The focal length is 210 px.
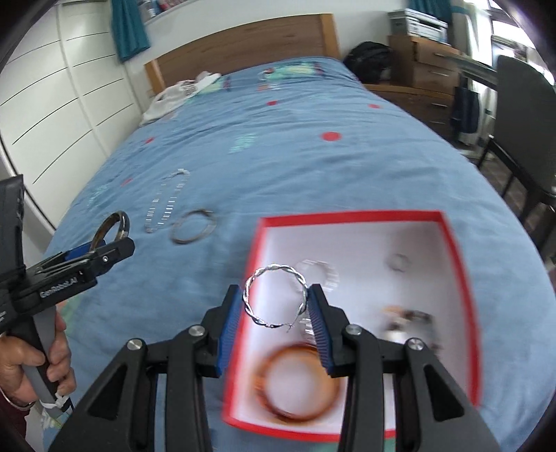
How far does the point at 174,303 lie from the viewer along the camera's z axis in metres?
0.216

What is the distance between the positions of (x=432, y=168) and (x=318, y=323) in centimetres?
34.1

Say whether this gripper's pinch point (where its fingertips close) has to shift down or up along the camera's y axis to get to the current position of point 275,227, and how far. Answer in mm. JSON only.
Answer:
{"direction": "up", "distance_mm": 43}

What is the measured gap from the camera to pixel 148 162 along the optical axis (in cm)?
52.6

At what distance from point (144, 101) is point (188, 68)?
58.5 cm

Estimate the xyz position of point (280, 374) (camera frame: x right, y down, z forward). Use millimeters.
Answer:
(5, 123, 158)

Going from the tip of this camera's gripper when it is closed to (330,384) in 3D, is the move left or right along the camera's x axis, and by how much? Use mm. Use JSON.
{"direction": "right", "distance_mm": 46}

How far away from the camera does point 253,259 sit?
19.9cm

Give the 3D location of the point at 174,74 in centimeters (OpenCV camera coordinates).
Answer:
(-82.4, -131.1, 125.4)

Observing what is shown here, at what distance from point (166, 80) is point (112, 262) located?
190.7cm

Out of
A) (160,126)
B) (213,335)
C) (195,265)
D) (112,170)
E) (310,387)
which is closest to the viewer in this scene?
(213,335)

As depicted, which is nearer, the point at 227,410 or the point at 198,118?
the point at 227,410

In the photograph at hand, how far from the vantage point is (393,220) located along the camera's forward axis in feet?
0.660

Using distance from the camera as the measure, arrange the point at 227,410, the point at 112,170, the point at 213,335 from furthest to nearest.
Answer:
the point at 112,170 → the point at 227,410 → the point at 213,335

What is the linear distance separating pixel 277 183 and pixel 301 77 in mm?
1015

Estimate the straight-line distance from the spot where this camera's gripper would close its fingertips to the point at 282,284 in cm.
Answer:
8.5

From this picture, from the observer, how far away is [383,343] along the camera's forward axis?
2.66 inches

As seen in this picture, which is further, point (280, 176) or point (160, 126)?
point (160, 126)

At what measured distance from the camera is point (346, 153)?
1.130ft

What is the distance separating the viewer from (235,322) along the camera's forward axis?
0.305 feet

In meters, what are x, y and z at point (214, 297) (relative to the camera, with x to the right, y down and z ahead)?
(-0.062, 0.066, 0.210)

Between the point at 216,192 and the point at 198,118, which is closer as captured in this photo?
the point at 216,192

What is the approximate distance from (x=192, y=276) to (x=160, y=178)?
0.312 m

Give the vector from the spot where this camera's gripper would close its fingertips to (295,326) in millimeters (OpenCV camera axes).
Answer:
(18, 49, 54)

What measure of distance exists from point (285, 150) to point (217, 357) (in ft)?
1.289

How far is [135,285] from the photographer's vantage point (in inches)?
9.71

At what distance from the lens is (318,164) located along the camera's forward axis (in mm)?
337
